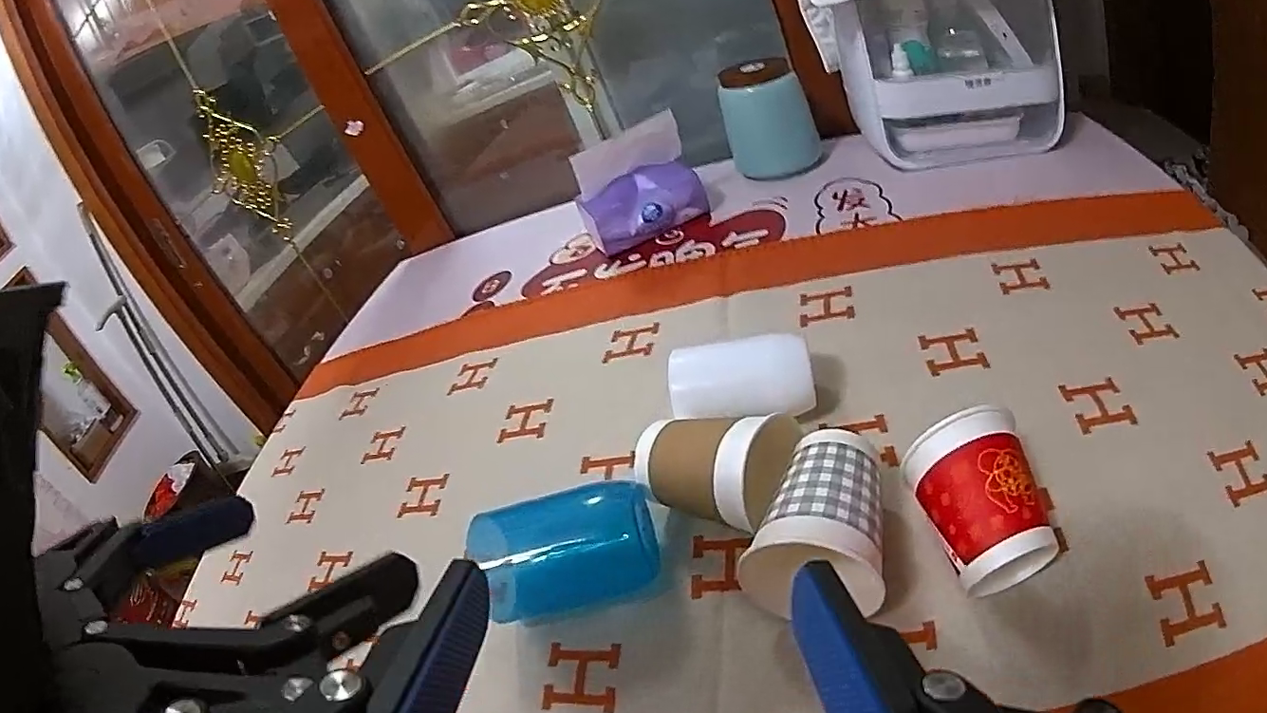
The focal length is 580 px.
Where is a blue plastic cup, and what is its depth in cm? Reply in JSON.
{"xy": [565, 550], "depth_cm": 31.3}
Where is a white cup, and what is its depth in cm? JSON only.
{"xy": [740, 377], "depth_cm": 35.0}
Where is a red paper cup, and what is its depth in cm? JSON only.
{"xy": [985, 500], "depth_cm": 23.0}
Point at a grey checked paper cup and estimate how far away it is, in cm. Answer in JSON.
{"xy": [821, 519], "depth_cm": 24.7}
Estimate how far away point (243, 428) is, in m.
1.346
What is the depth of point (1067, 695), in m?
0.196
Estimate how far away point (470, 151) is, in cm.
80.8
